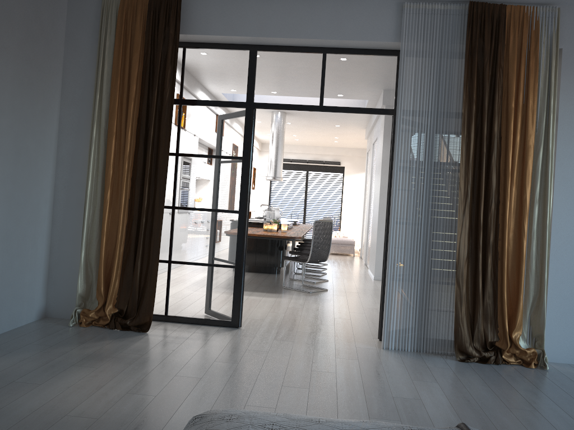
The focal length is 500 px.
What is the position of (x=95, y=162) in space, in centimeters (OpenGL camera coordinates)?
(-176, 36, -456)

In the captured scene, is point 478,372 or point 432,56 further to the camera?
point 432,56

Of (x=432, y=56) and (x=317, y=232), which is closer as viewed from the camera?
(x=432, y=56)

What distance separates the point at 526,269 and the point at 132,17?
4.16 metres

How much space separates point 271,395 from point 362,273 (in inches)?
260

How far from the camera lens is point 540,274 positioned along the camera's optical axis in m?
4.18

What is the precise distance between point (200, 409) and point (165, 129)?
250 centimetres

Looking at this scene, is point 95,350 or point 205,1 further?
point 205,1

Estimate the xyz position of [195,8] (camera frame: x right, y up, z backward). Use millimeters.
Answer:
(-843, 1780, -4571)

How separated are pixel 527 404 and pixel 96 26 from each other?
469 centimetres

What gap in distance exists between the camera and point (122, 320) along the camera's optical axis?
439cm

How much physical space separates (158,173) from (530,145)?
321 centimetres

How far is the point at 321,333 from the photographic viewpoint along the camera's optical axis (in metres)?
4.70

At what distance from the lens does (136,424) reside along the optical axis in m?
2.58

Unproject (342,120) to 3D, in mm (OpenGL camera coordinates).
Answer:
(1325, 1967, -11922)

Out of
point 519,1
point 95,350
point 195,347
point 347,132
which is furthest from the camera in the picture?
point 347,132

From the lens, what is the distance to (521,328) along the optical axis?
4.12 m

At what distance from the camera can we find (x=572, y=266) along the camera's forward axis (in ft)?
13.9

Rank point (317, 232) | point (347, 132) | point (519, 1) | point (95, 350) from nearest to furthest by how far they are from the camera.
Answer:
1. point (95, 350)
2. point (519, 1)
3. point (317, 232)
4. point (347, 132)

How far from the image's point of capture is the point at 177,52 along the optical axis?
4.44 meters

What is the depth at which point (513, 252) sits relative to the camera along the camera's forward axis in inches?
165

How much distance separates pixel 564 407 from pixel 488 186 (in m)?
1.77

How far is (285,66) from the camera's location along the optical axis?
15.5 ft
